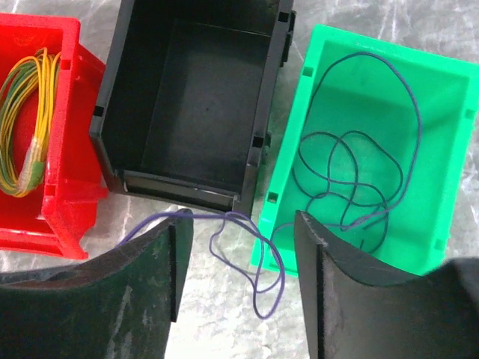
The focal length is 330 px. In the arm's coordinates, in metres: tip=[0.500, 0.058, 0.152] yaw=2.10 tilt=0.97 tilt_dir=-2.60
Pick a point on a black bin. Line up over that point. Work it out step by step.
Black bin: pixel (194, 98)
Going straight down, the gripper lands at: (252, 214)
Gap right in the image ≈ -0.054 m
Gap up in the image ≈ 0.104 m
Image right, in the arm's axes = (cos(yaw), sin(yaw)) = (cos(2.10), sin(2.10)) = (-0.505, 0.863)
Image up, in the arm's axes = (-sin(yaw), cos(yaw)) = (-0.863, -0.505)
Move = gap right × image right + gap up × image up = -0.054 × (-0.505, 0.863) + 0.104 × (-0.863, -0.505) = (-0.062, -0.099) m
Goal = tip + move = (0.500, 0.058) + (-0.062, -0.099) = (0.438, -0.041) m
Distance to move = √((-0.062)² + (-0.099)²) = 0.117 m
Lined up before the move (within 0.02 m)? 0.117 ≥ 0.02, so no
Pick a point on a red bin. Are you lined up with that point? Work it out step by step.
Red bin: pixel (69, 203)
Going straight down, the gripper lands at: (252, 214)
Gap right in the image ≈ -0.131 m
Gap up in the image ≈ 0.008 m
Image right, in the arm's axes = (cos(yaw), sin(yaw)) = (cos(2.10), sin(2.10)) = (-0.505, 0.863)
Image up, in the arm's axes = (-sin(yaw), cos(yaw)) = (-0.863, -0.505)
Move = gap right × image right + gap up × image up = -0.131 × (-0.505, 0.863) + 0.008 × (-0.863, -0.505) = (0.059, -0.117) m
Goal = tip + move = (0.500, 0.058) + (0.059, -0.117) = (0.559, -0.059) m
Distance to move = √(0.059² + (-0.117)²) = 0.131 m
Lined up (within 0.02 m)? 0.131 ≥ 0.02, so no
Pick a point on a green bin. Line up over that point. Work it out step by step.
Green bin: pixel (449, 157)
Going straight down, the gripper lands at: (252, 214)
Gap right in the image ≈ 0.132 m
Gap up in the image ≈ 0.037 m
Image right, in the arm's axes = (cos(yaw), sin(yaw)) = (cos(2.10), sin(2.10)) = (-0.505, 0.863)
Image up, in the arm's axes = (-sin(yaw), cos(yaw)) = (-0.863, -0.505)
Move = gap right × image right + gap up × image up = 0.132 × (-0.505, 0.863) + 0.037 × (-0.863, -0.505) = (-0.099, 0.095) m
Goal = tip + move = (0.500, 0.058) + (-0.099, 0.095) = (0.401, 0.153) m
Distance to move = √((-0.099)² + 0.095²) = 0.137 m
Lined up before the move (within 0.02 m)? 0.137 ≥ 0.02, so no
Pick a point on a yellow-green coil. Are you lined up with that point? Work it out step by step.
Yellow-green coil: pixel (14, 127)
Going straight down, the gripper lands at: (252, 214)
Gap right in the image ≈ -0.222 m
Gap up in the image ≈ 0.079 m
Image right, in the arm's axes = (cos(yaw), sin(yaw)) = (cos(2.10), sin(2.10)) = (-0.505, 0.863)
Image up, in the arm's axes = (-sin(yaw), cos(yaw)) = (-0.863, -0.505)
Move = gap right × image right + gap up × image up = -0.222 × (-0.505, 0.863) + 0.079 × (-0.863, -0.505) = (0.044, -0.231) m
Goal = tip + move = (0.500, 0.058) + (0.044, -0.231) = (0.544, -0.173) m
Distance to move = √(0.044² + (-0.231)²) = 0.235 m
Lined up (within 0.02 m)? 0.235 ≥ 0.02, so no
